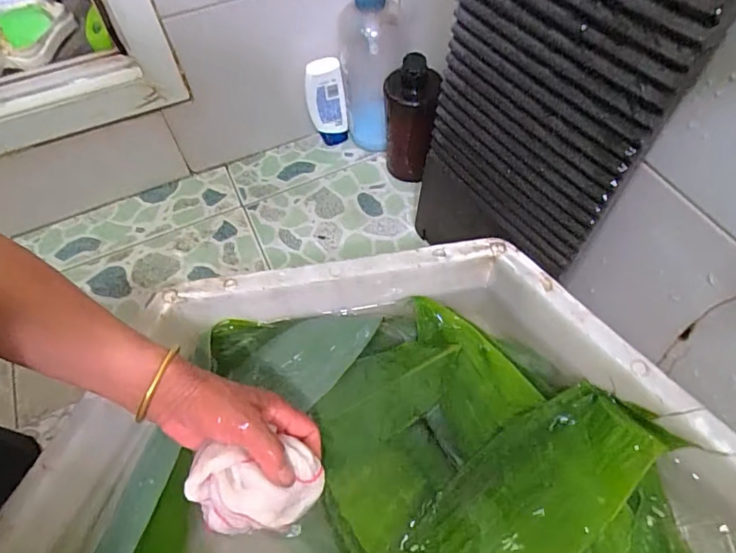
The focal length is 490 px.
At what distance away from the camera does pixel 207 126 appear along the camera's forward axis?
26.16 inches

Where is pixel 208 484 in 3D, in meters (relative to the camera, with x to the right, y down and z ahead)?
(-0.113, 0.147, 0.356)

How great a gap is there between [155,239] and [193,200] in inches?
3.07

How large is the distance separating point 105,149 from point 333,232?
0.309 metres

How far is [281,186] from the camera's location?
68.9 cm

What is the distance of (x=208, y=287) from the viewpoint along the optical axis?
1.505 feet

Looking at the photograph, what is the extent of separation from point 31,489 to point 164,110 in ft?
1.455

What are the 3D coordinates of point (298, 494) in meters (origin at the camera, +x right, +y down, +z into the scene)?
(-0.052, 0.164, 0.376)

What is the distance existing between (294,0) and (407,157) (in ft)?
0.788

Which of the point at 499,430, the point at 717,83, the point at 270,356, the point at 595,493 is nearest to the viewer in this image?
the point at 717,83

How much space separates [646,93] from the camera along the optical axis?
0.297 m

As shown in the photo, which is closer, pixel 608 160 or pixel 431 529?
pixel 608 160

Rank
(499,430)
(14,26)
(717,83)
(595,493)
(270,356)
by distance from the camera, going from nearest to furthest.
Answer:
(717,83) → (595,493) → (499,430) → (270,356) → (14,26)

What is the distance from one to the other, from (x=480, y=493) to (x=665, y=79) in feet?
1.042

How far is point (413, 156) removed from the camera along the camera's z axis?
25.48 inches

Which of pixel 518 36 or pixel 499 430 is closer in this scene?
pixel 518 36

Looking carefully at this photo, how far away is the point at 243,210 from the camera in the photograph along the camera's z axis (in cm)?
66.9

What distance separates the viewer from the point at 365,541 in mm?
393

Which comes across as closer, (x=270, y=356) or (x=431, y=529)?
(x=431, y=529)

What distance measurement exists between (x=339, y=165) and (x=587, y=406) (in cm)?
45.6

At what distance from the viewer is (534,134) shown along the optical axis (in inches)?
15.43

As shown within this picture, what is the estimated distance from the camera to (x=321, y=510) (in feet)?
1.338

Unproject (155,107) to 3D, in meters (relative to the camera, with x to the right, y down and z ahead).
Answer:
(-0.266, -0.211, 0.613)
